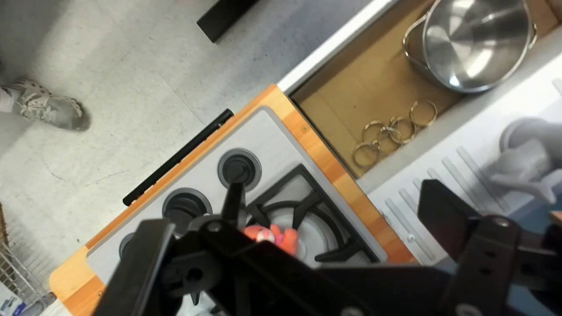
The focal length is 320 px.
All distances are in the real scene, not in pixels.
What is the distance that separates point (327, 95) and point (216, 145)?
0.169 metres

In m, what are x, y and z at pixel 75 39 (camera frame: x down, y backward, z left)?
(-0.365, -0.989, 0.627)

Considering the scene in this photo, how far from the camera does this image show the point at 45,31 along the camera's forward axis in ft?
3.274

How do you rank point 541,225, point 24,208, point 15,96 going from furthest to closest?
1. point 24,208
2. point 15,96
3. point 541,225

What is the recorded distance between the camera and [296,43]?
0.912 meters

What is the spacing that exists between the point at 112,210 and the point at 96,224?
0.250 ft

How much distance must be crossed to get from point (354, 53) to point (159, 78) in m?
0.724

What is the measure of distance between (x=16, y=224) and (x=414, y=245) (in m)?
1.285

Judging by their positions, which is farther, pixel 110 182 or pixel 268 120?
pixel 110 182

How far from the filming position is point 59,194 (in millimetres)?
1064

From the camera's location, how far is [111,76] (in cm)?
98.8

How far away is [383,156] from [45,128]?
3.554ft

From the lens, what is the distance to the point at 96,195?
1.046 meters

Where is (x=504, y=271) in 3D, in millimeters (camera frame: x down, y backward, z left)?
(28, -79, -55)

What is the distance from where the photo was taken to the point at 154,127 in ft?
3.255

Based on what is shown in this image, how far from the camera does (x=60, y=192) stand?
41.82 inches

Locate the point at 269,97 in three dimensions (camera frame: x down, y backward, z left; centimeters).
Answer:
(-6.6, -35.1, 1.2)

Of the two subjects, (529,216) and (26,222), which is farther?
(26,222)

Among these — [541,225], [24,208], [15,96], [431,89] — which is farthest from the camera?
[24,208]

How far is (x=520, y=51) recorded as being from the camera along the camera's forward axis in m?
0.372

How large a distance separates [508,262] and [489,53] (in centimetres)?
39.7

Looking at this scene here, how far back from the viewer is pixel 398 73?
1.379 feet
